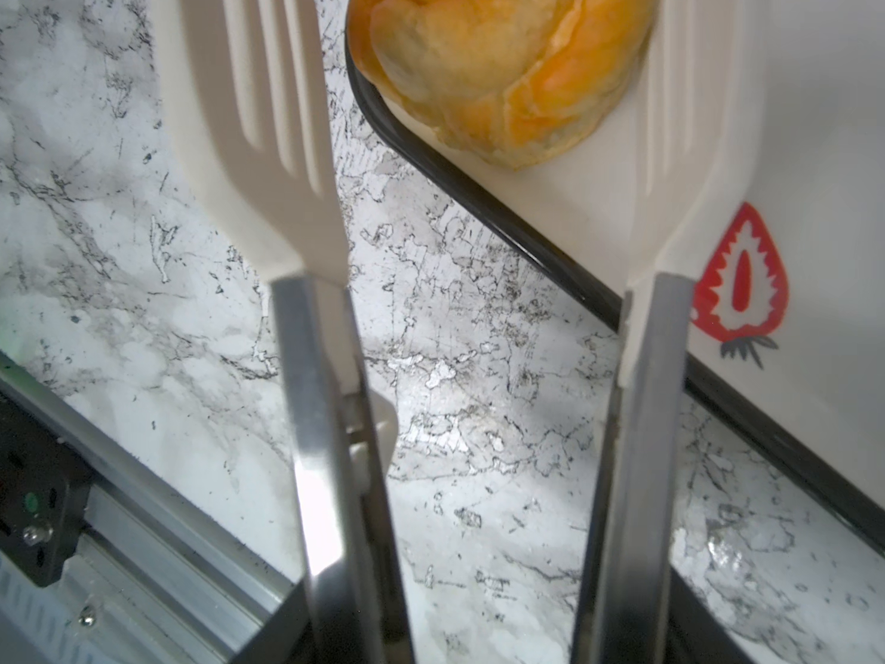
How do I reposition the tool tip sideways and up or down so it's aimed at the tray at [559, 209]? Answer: right 2.3 centimeters / up 5.2 centimeters
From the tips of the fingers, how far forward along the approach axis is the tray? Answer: around 7.2 centimeters
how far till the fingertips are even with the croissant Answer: around 4.5 centimeters
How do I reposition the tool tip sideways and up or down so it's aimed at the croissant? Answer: right 0.2 centimeters / up 9.5 centimeters
